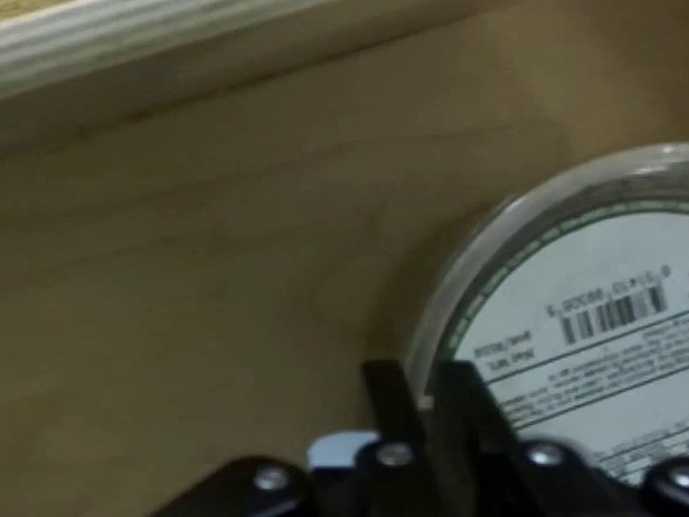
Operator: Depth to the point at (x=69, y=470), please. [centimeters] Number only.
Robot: 23.4
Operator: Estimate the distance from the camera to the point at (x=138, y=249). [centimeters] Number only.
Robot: 23.6
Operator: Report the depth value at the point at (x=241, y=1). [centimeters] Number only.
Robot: 15.4
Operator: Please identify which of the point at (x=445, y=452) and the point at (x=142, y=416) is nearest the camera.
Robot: point at (x=445, y=452)
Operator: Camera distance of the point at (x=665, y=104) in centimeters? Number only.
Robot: 26.3
